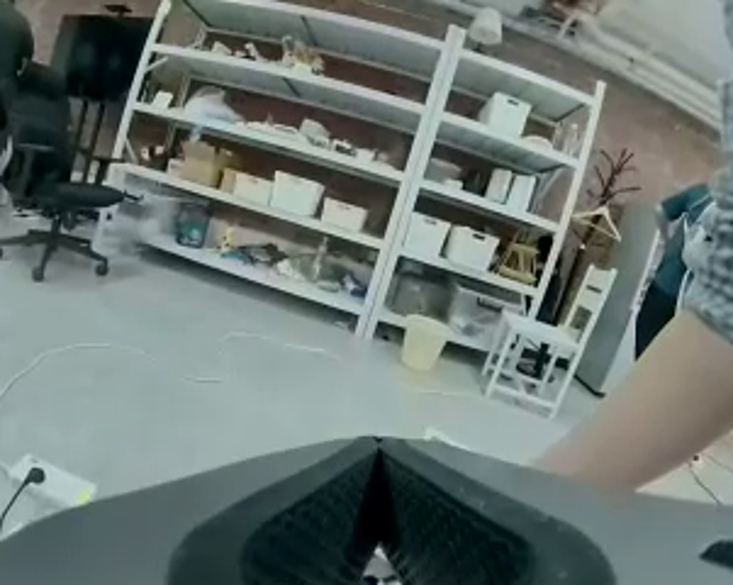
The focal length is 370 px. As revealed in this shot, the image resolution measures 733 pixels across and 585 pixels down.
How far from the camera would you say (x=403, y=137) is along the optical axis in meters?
2.548

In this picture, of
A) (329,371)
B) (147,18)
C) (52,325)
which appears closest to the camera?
(52,325)

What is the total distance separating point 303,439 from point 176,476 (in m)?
0.430

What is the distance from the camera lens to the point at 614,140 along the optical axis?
2462mm

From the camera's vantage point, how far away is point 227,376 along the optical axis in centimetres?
137.1

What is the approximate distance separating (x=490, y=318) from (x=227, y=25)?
2.841 m

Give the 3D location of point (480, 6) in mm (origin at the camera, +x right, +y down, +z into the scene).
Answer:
(859, -2146, 2237)

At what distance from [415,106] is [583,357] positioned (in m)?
2.220

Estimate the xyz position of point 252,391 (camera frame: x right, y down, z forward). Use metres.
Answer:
(-0.426, 0.372, 1.332)

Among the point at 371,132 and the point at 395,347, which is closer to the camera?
the point at 395,347

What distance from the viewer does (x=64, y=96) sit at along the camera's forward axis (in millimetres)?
1699

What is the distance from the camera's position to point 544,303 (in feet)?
7.373

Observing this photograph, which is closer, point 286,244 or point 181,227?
point 181,227

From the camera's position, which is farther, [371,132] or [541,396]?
[371,132]

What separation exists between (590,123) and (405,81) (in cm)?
133.6

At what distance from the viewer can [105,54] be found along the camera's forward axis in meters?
2.140

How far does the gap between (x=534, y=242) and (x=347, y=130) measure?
61.01 inches

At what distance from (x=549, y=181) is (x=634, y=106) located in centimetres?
113.8

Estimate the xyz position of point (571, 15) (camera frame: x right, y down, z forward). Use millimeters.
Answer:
(1441, -1928, 1975)

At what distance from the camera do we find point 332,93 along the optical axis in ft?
6.956

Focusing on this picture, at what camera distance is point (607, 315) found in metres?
2.441

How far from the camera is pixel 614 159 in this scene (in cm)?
249.5

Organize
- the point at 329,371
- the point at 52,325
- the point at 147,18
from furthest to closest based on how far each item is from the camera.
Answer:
the point at 147,18 > the point at 329,371 > the point at 52,325
